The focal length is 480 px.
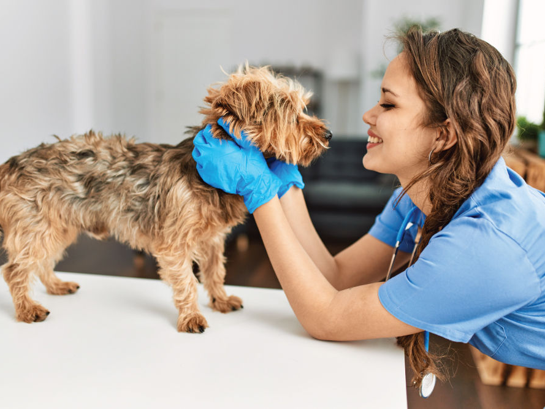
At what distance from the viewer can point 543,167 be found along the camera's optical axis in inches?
114

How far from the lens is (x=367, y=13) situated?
798 cm

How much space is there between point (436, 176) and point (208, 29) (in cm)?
921

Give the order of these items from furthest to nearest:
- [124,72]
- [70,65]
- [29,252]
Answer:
1. [124,72]
2. [70,65]
3. [29,252]

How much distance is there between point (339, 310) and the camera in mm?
1074

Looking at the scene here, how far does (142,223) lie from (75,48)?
6.50 metres

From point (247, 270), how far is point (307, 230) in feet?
9.66

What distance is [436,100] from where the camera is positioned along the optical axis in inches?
41.9

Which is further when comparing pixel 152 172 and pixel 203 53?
pixel 203 53

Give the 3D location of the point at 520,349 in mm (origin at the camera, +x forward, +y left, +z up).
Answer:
(1072, -563, -330)

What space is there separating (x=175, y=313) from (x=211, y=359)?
13.5 inches

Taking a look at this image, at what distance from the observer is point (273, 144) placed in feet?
4.46

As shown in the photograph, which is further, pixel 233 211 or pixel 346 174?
pixel 346 174

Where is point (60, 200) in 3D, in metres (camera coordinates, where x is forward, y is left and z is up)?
(1.40, 0.61, 0.01)

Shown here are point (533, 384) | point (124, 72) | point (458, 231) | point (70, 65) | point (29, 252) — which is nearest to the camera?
point (458, 231)

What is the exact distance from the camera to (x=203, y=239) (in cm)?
142

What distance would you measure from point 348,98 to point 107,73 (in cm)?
435

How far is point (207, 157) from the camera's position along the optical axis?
130 cm

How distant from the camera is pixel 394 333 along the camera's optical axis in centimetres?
102

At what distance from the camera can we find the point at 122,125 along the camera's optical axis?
8680 millimetres

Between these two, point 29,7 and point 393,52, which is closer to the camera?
point 29,7

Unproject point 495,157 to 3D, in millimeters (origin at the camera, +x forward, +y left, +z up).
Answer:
(1045, -494, 104)

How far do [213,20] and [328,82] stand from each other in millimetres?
2602
